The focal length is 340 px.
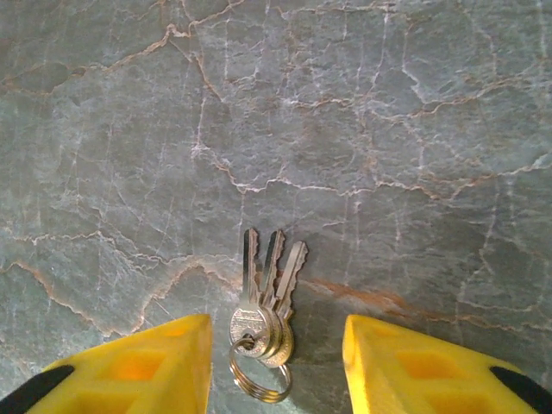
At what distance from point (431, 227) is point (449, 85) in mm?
38

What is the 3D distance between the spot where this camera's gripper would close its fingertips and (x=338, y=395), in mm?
25

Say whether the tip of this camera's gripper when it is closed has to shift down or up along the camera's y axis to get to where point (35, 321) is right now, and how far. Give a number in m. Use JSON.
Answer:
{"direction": "down", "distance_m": 0.021}

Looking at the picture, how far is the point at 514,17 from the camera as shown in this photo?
3.26 inches

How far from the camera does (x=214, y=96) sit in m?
0.12

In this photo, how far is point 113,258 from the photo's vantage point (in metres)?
0.14

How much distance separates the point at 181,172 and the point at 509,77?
0.347 ft

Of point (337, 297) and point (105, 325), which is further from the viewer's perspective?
point (105, 325)

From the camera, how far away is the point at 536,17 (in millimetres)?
81

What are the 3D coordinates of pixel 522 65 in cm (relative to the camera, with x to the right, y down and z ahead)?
(5.9, -3.4, 8.1)

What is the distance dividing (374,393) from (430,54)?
0.280 ft

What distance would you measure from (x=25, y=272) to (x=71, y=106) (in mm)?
87

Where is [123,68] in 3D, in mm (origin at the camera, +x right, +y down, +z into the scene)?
(-69, -60, 148)

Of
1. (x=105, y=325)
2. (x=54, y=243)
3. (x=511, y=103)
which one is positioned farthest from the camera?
(x=54, y=243)

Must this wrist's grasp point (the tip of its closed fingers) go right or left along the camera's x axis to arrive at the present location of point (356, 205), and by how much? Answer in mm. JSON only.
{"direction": "right", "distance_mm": 22}

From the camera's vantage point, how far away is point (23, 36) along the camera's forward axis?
7.45 inches

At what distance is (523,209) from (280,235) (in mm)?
64

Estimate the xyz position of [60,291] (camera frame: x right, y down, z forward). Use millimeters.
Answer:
(-101, 40, 154)

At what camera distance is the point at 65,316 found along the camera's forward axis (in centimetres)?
15.1

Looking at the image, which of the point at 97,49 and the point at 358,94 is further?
the point at 97,49

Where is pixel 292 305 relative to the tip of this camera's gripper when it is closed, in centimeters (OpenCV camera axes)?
(0.4, -0.4, 0.9)

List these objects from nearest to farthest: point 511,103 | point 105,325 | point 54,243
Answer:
point 511,103 → point 105,325 → point 54,243

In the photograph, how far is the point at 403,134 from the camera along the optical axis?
9.2 cm

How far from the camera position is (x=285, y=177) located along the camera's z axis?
0.352ft

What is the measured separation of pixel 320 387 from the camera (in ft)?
0.32

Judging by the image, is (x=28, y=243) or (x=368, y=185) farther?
(x=28, y=243)
